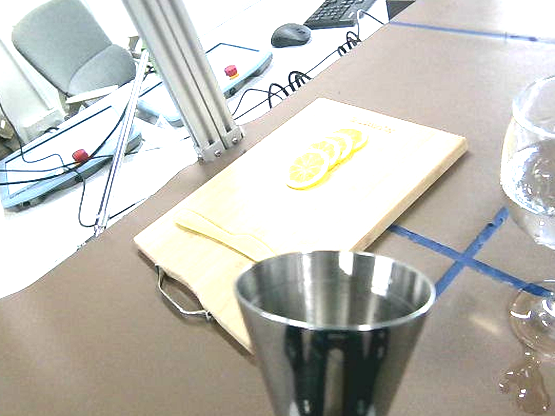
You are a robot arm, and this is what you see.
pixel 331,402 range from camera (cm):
19.0
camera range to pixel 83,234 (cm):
85.3
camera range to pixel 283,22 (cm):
130.7
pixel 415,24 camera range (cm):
82.6
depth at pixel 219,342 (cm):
45.9
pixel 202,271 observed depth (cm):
51.1
